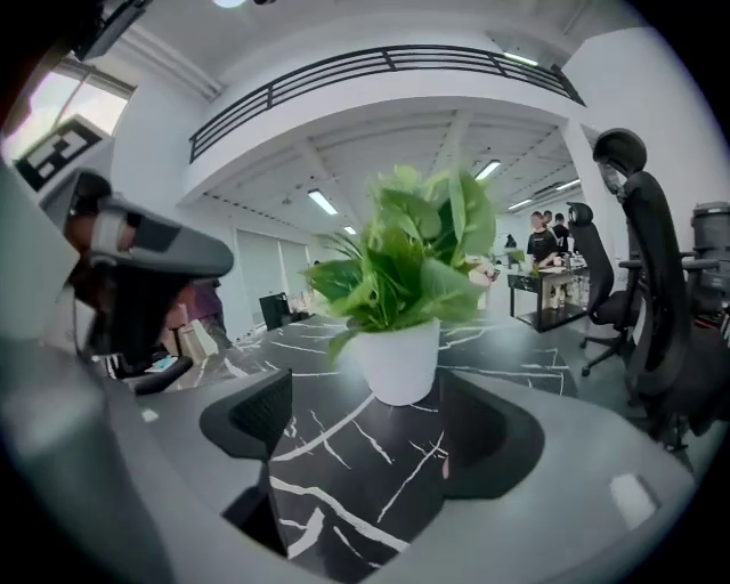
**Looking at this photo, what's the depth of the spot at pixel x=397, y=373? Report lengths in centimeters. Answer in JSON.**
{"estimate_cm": 19}

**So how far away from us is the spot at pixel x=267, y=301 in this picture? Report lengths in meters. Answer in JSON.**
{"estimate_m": 3.01}

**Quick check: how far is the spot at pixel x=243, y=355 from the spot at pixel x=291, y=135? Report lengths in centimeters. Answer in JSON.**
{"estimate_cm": 195}

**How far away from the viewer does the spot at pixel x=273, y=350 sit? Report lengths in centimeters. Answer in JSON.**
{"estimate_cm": 43}

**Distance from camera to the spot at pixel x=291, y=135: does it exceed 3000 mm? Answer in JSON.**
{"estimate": false}

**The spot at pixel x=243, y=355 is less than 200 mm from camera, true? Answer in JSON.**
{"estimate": false}

